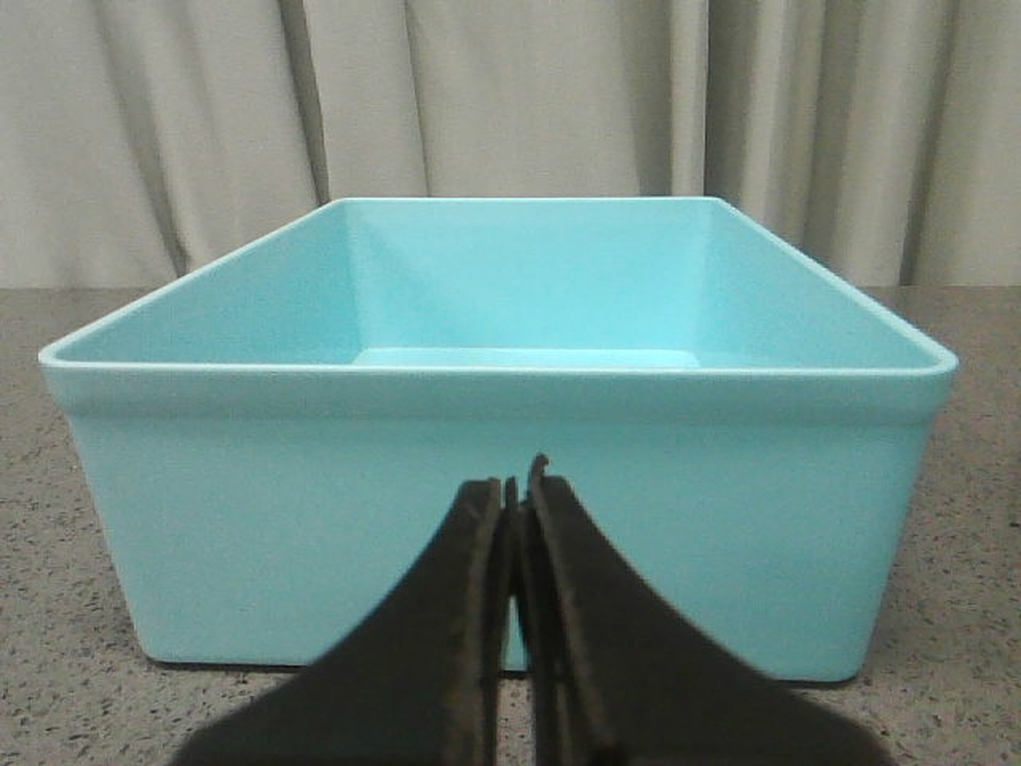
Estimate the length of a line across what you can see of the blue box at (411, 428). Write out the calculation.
True size ≈ 22.0 cm
Opposite edges: (69, 419), (923, 443)
Size in pixels = sqrt((923 - 69)^2 + (443 - 419)^2) = 854 px
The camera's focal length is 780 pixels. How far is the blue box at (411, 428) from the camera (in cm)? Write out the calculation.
Depth = focal length * true size / size in pixels = 780 * 22.0 / 854 = 20.1 cm
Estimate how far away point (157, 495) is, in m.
0.217
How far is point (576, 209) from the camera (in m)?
0.486
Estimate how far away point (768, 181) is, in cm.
66.9
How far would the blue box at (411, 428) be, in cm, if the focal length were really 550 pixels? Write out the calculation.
Depth = focal length * true size / size in pixels = 550 * 22.0 / 854 = 14.2 cm
